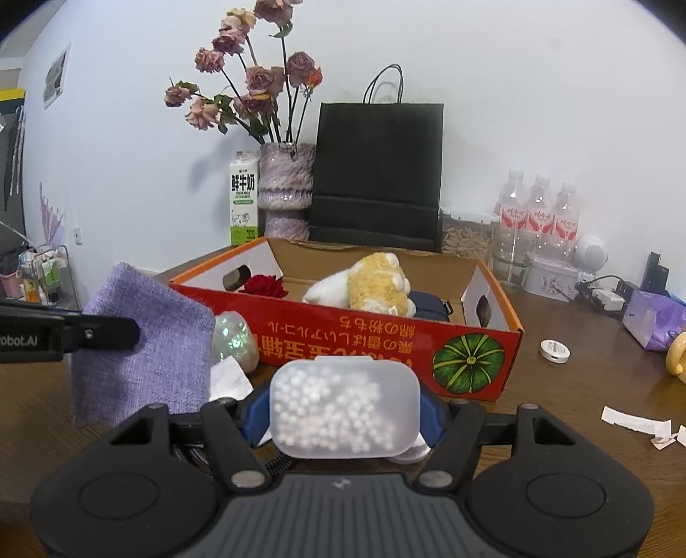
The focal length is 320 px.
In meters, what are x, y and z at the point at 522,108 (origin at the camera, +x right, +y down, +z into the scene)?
(0.378, -0.429, 0.498)

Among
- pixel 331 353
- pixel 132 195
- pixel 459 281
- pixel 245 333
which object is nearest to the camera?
pixel 245 333

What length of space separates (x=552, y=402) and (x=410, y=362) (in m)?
0.151

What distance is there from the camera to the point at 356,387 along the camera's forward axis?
0.115 meters

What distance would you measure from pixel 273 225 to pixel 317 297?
40.8 cm

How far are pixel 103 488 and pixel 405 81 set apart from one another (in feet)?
2.516

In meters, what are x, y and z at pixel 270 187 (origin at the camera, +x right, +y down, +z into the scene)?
(-0.154, -0.259, 0.625)

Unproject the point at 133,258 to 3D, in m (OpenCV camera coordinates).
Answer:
(-0.831, -0.206, 1.049)

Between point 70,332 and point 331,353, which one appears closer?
point 70,332

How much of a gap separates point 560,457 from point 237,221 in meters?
0.763

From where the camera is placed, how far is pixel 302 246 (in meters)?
0.476

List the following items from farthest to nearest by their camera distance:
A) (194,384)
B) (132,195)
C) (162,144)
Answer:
(132,195)
(162,144)
(194,384)

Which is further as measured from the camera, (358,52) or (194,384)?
(358,52)

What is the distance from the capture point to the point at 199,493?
4.8 cm

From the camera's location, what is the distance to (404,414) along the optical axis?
0.362ft

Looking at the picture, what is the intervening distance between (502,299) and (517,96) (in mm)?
533

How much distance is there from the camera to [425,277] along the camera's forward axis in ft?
1.467

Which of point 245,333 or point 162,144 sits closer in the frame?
point 245,333

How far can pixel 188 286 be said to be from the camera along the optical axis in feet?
0.907

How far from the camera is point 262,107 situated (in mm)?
505

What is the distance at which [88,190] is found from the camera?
102.9 cm

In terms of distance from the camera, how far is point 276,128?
1.863 ft

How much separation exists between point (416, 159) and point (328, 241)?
0.241 meters
